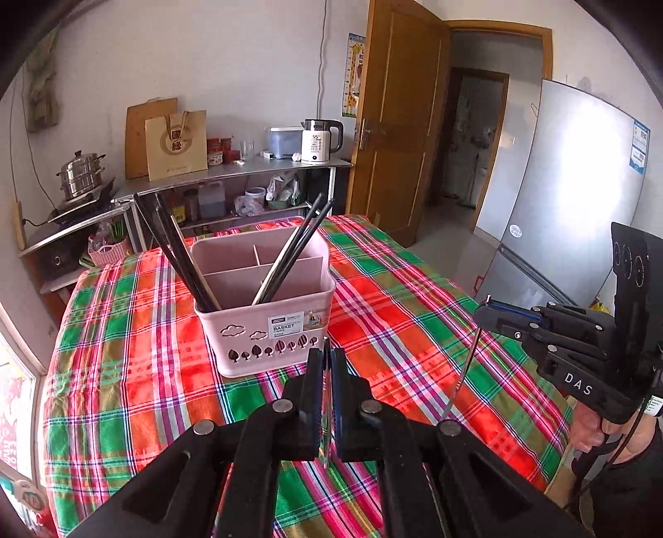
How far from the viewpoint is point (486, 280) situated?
1.00 meters

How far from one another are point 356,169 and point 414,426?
1.43m

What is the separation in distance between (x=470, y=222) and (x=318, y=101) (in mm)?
2517

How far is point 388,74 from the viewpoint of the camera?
999mm

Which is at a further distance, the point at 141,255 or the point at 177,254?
the point at 141,255

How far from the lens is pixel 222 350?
0.26 m

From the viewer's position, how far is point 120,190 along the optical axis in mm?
848

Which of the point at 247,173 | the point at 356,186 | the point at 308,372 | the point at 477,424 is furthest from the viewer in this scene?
the point at 356,186

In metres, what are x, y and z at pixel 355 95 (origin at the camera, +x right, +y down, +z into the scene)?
(0.151, -1.095, 1.127)

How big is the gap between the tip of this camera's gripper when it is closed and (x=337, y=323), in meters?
0.24

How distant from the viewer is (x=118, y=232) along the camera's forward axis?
85.2 cm

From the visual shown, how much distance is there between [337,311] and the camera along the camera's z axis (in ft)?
1.29

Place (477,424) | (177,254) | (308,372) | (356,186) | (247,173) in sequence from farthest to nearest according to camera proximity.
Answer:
(356,186) → (247,173) → (477,424) → (177,254) → (308,372)

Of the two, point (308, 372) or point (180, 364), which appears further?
point (180, 364)

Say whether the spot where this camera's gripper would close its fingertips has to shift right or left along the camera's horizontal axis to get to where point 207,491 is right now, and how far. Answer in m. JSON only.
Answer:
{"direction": "left", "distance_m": 0.031}

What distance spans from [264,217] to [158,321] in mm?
1259

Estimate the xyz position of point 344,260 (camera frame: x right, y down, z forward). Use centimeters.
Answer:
(3.3, -6.0, 51.4)

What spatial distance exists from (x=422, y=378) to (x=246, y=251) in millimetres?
277

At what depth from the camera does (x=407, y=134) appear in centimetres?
134.6

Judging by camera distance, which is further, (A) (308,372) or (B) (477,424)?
(B) (477,424)

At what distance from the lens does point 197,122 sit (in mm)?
896

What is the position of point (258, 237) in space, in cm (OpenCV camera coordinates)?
(-8.4, -6.3, 29.3)

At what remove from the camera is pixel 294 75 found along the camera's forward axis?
3.754 ft

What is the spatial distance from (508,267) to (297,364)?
38.82 inches

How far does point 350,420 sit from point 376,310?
33.3 cm

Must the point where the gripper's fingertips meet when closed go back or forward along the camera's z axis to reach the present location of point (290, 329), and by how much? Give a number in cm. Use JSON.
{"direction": "forward", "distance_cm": 14.4}

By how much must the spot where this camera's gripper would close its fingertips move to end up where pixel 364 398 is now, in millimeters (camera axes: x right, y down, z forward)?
(13, 4, -46)
